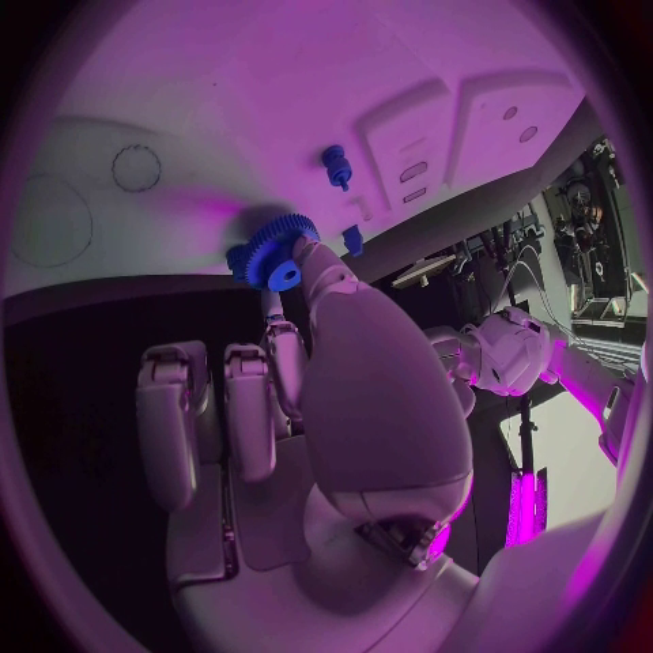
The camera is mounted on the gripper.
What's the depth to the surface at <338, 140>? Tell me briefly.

The camera is 8.1 centimetres from the surface at <338, 140>.

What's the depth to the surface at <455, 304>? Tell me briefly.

The camera is 202.1 centimetres from the surface at <455, 304>.

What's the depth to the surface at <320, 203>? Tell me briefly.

The camera is 13.3 centimetres from the surface at <320, 203>.

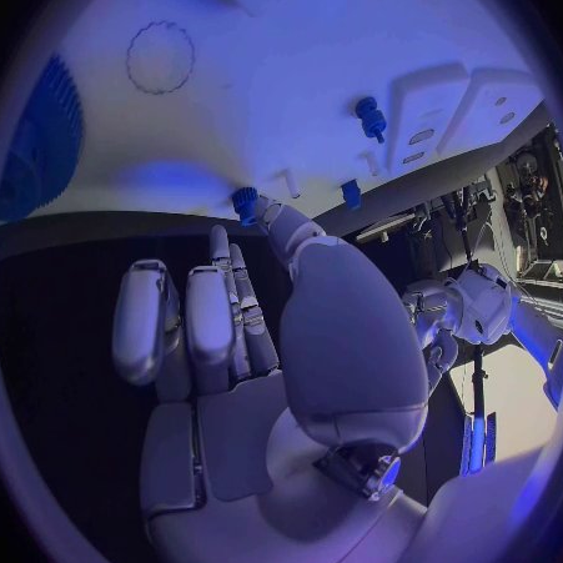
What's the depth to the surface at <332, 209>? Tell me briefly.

The camera is 26.3 centimetres from the surface at <332, 209>.

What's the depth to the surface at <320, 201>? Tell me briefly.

The camera is 20.9 centimetres from the surface at <320, 201>.

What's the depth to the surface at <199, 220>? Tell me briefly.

The camera is 14.8 centimetres from the surface at <199, 220>.

